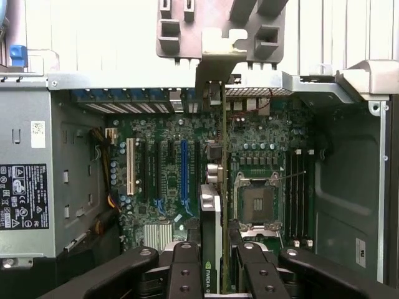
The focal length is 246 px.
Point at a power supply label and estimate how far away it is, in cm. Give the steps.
Location: (23, 196)
Endpoints: (24, 164), (24, 229)
Apparent size = 229 − 164 = 65 px
Physical size ≈ 6.3 cm
Distance = focal length × physical size / apparent size = 246 × 6.3 / 65 = 23.8 cm
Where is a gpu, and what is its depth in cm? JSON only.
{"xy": [212, 217], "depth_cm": 13.1}
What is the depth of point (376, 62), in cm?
24.0
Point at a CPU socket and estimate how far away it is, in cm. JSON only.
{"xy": [255, 205], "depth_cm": 38.3}
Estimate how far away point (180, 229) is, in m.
0.382
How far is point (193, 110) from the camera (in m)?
0.344
